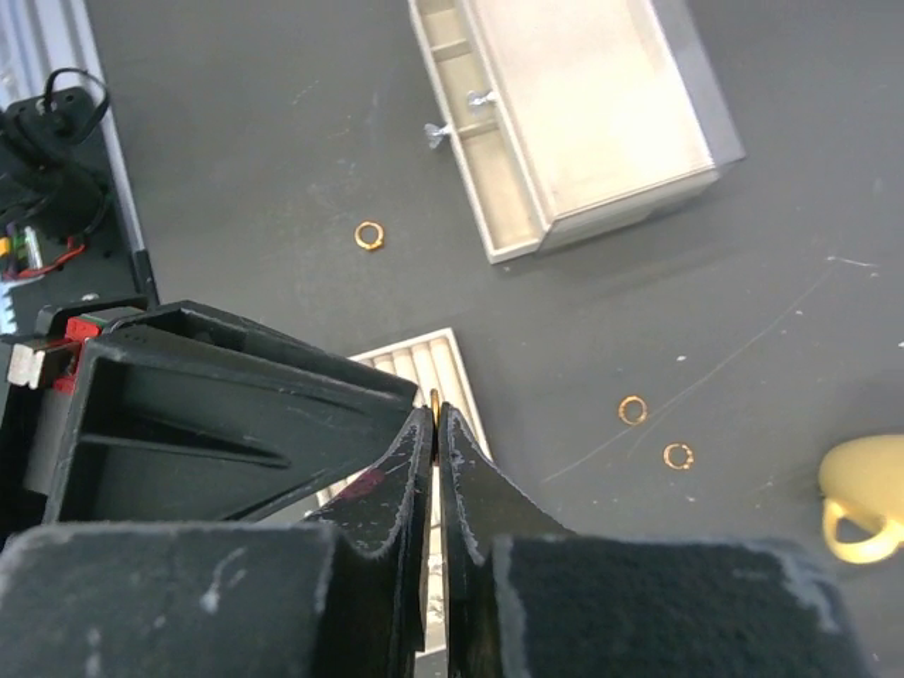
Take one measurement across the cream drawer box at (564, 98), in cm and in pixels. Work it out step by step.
True size ~ 20.8 cm
Edge pixels: (430, 140), (705, 55)
Apparent size = sqrt((705 - 430)**2 + (140 - 55)**2) = 288 px
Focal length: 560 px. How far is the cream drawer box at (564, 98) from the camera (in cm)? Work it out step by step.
Distance from the camera = focal length * true size / apparent size = 560 * 20.8 / 288 = 40.4 cm
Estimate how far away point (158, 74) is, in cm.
47.5
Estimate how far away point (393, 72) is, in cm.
47.4
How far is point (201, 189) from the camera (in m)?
0.466
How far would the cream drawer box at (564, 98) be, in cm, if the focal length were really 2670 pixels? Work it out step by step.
Distance from the camera = focal length * true size / apparent size = 2670 * 20.8 / 288 = 192.8 cm
